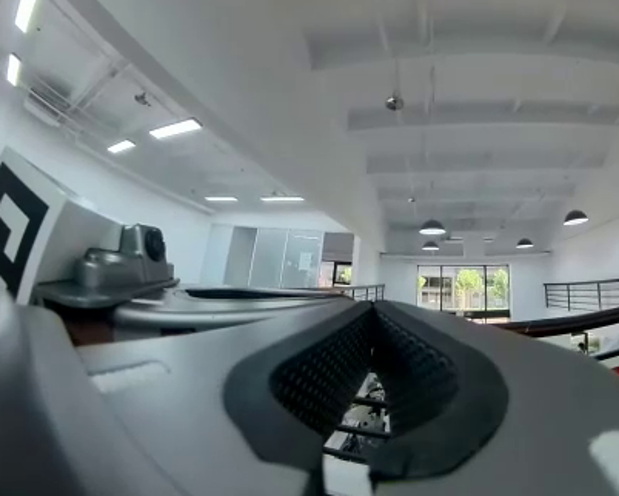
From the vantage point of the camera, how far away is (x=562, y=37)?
79.6cm

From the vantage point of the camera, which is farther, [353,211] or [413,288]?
[413,288]

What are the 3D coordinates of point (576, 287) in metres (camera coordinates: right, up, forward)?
(6.661, -1.600, 3.725)

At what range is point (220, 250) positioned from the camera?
7.773 m

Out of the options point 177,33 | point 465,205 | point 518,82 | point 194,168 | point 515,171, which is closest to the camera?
point 177,33

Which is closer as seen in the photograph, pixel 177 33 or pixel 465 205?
pixel 177 33

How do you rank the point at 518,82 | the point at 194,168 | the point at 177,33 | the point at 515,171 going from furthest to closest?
the point at 194,168 > the point at 515,171 > the point at 518,82 > the point at 177,33

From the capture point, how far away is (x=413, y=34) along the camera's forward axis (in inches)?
62.44

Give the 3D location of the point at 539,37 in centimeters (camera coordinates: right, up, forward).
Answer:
(224.6, 204.8, 95.4)

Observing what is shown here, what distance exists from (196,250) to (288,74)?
278.78 inches

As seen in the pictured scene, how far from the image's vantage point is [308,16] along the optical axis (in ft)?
5.470

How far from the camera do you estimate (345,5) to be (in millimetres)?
1454

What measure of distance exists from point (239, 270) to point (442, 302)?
6.388 meters

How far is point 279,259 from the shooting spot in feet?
22.180

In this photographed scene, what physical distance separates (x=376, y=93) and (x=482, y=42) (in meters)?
1.594

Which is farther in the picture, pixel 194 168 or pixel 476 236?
pixel 194 168

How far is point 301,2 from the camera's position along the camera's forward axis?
1508 millimetres

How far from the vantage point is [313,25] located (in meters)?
1.779

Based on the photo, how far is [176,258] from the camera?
7315mm

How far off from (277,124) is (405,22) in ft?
5.577

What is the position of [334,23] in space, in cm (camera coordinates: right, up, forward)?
(11.6, 225.9, 170.5)

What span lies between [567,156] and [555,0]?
12.126 ft

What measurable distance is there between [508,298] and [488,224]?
2.552 meters
